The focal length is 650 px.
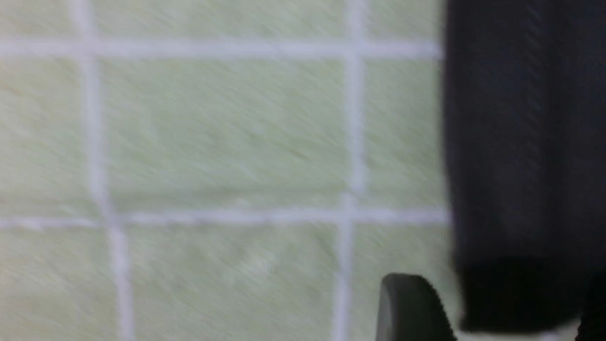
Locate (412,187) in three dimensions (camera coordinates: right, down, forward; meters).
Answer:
(0.022, 0.003, 0.132)

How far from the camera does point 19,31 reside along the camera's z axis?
0.365ft

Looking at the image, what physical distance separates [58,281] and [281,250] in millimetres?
48

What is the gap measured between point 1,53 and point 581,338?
0.372 feet

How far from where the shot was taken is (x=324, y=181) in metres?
0.130

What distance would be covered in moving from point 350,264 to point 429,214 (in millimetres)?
20

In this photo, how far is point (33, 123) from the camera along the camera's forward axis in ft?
0.392

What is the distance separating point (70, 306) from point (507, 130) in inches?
3.86

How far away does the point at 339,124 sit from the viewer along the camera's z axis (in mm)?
125

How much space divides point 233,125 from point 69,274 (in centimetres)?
5.0

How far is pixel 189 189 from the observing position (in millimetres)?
129

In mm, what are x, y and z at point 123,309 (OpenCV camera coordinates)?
(-39, 31, 141)

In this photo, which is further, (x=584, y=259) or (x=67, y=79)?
(x=584, y=259)

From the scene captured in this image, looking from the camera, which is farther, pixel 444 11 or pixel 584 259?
pixel 584 259

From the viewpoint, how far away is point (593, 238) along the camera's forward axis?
138 mm

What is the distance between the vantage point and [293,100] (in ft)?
0.399

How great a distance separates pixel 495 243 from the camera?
13.7 cm

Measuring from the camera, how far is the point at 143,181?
127 mm

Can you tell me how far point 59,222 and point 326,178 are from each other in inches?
2.17

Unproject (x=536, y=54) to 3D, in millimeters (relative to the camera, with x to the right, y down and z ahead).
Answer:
(42, -21, 120)

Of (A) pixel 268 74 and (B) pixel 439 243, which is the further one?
(B) pixel 439 243
